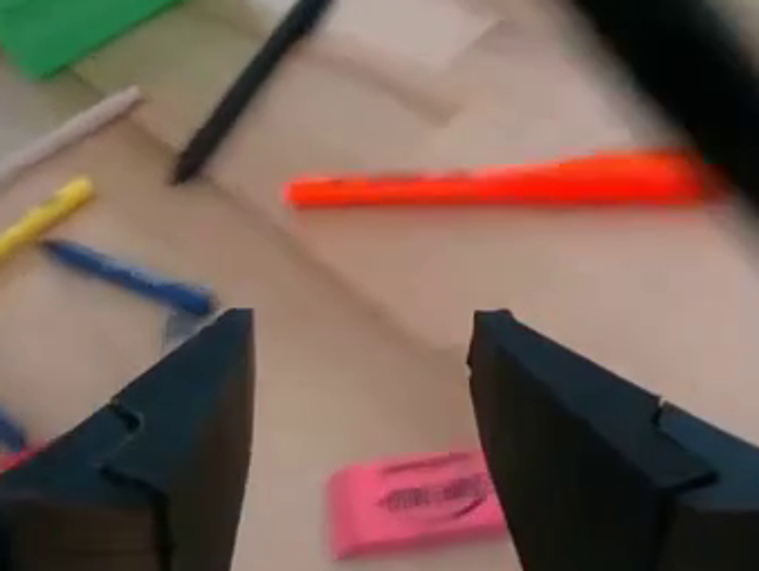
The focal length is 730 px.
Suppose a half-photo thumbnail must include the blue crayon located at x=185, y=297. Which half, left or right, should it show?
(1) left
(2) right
1
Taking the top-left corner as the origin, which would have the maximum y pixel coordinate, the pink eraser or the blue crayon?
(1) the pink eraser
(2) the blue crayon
1
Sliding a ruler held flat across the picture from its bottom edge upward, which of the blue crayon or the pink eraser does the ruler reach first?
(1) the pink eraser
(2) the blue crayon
1
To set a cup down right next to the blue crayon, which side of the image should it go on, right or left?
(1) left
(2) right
1
